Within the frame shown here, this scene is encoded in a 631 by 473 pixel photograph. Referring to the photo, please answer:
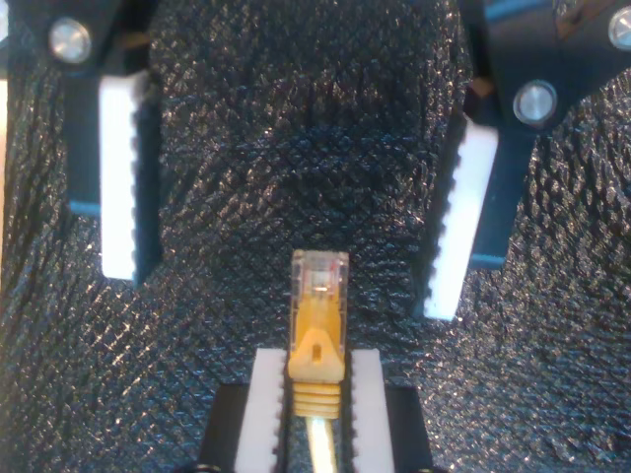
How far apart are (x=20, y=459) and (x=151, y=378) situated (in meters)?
0.107

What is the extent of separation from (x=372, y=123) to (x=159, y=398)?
0.216m

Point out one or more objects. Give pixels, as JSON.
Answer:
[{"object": "plug", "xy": [317, 282]}]

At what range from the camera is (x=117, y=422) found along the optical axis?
38.2 centimetres

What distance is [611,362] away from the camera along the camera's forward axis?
13.86 inches

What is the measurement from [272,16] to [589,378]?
0.285m

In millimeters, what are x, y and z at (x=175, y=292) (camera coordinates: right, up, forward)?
(-92, -36, 377)

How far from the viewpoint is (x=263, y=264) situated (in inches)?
14.49

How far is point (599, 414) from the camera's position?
0.352 m

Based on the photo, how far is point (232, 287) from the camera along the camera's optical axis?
0.371 metres

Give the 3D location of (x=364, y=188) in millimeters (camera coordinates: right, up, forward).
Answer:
(25, 28, 360)

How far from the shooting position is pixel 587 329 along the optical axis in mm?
353

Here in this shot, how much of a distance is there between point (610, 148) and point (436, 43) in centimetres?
11.8

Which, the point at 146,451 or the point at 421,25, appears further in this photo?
the point at 421,25

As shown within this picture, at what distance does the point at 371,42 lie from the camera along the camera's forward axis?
14.13 inches

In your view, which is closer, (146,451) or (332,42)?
(146,451)

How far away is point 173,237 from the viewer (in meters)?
0.377
